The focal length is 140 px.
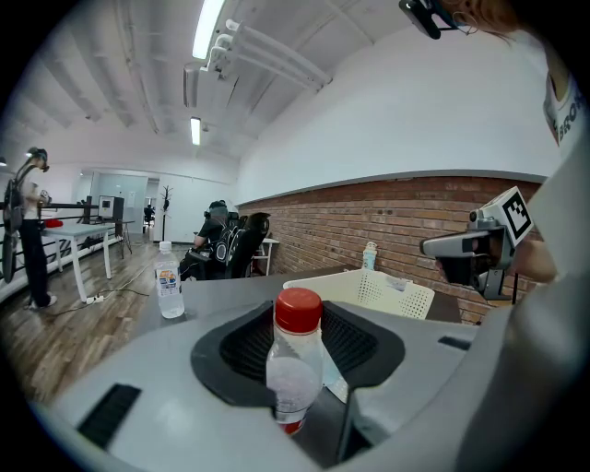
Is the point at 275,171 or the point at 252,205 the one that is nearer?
the point at 275,171

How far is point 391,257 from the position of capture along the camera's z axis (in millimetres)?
847

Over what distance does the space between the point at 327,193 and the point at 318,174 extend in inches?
8.11

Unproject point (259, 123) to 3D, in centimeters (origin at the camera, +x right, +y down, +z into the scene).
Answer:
(-82.5, -249.7, 258.8)

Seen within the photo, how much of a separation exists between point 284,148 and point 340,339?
7.510ft

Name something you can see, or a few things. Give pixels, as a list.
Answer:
- bottle (296, 369)

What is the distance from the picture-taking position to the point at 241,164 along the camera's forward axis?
4.197 metres

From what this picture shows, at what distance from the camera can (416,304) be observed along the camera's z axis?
0.323 meters

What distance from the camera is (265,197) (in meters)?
2.356

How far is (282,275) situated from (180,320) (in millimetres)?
524

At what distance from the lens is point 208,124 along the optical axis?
2514mm

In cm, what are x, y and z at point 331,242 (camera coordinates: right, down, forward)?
(33.0, 8.2, 128.9)

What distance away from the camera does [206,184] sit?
3918 millimetres

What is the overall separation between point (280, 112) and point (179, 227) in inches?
163.10

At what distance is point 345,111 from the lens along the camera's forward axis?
1.027m

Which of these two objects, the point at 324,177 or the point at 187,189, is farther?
the point at 187,189

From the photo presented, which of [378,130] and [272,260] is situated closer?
[378,130]

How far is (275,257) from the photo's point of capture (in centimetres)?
215.3
